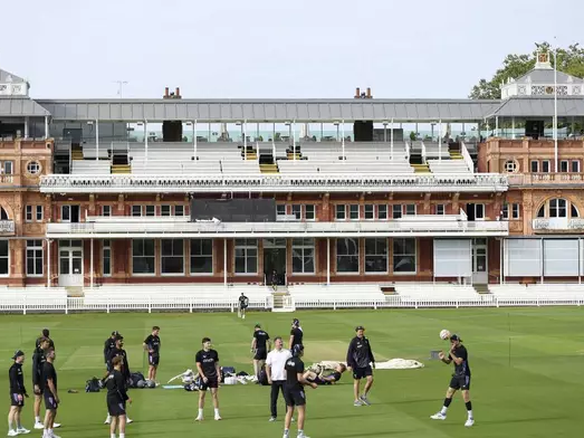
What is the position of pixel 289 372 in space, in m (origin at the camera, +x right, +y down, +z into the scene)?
(-0.05, 3.16, 23.83)

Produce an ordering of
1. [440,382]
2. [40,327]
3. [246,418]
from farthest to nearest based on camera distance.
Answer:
[40,327] > [440,382] > [246,418]

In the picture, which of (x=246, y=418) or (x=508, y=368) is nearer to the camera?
(x=246, y=418)

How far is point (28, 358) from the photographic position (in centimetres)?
4105

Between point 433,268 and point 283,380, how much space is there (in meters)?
54.0

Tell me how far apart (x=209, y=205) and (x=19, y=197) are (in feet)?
41.9

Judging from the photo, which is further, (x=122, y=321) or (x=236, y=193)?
(x=236, y=193)

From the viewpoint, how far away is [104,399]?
99.6 feet

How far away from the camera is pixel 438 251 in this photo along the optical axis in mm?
77447

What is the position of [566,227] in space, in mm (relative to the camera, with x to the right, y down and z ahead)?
(18745, 572, 79367)

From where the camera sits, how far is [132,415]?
2762 cm

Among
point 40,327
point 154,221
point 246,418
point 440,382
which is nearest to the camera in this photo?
point 246,418

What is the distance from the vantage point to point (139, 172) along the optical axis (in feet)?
261

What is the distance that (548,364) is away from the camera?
1457 inches

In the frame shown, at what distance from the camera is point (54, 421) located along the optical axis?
26.1m

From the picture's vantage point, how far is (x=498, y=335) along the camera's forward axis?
4779 centimetres

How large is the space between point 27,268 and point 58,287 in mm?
3988

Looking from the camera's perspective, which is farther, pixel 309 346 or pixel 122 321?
pixel 122 321

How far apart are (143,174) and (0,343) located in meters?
31.9

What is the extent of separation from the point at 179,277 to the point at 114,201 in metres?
6.71

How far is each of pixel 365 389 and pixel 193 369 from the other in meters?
9.48

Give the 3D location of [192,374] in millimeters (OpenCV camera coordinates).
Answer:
(-2887, 4525, 33577)

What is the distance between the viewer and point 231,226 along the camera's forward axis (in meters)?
75.4
